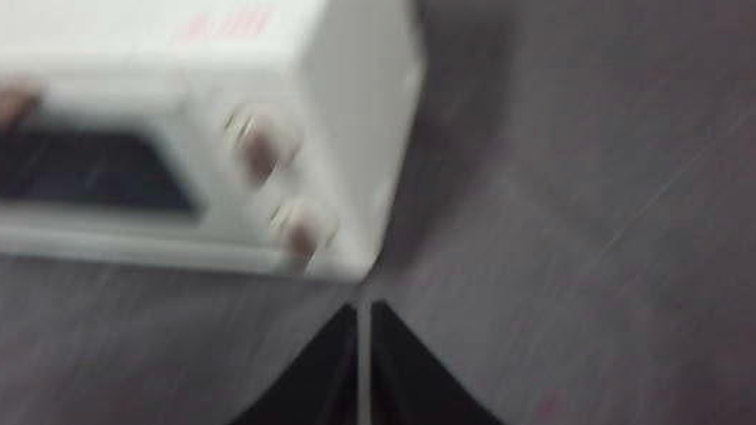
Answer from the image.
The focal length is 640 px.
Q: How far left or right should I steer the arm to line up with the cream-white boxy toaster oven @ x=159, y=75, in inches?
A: 3.7 inches left
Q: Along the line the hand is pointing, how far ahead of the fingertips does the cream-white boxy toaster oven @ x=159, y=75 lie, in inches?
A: 7.7 inches
